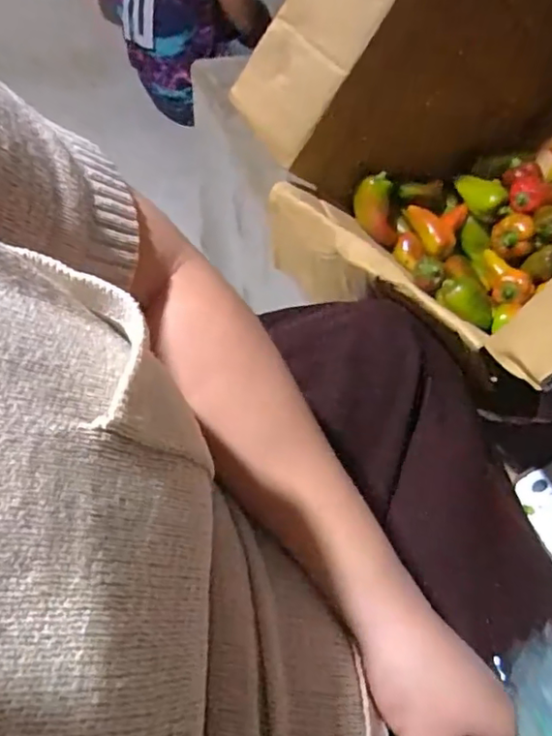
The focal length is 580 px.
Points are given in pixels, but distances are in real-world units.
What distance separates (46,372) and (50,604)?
6.0cm

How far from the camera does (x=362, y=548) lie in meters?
0.30

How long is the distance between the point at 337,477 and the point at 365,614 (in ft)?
0.23

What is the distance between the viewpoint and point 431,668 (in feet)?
0.94

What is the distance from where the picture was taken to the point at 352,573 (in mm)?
293

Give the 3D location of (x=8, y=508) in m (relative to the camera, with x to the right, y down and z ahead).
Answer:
(-0.061, 0.032, 0.131)

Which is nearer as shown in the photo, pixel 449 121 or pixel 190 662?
pixel 190 662

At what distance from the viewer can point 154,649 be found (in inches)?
6.18

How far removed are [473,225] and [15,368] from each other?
2.180 ft

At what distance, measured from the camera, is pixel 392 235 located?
65.4cm

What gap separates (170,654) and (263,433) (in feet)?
0.47

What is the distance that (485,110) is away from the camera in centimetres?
71.7

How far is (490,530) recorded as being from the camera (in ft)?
1.59

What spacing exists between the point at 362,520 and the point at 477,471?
0.22 m

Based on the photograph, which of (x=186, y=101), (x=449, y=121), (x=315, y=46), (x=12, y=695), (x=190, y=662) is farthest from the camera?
(x=186, y=101)

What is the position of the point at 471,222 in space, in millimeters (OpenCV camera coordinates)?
(239, -178, 709)

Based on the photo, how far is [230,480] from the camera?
298 mm

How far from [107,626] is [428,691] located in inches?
8.21

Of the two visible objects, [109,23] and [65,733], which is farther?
[109,23]

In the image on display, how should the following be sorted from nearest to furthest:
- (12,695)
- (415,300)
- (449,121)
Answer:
(12,695), (415,300), (449,121)

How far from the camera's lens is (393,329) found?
1.588 ft

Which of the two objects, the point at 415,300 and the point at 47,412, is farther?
the point at 415,300

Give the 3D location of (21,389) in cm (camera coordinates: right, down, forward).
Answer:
(-6.5, 0.6, 14.8)
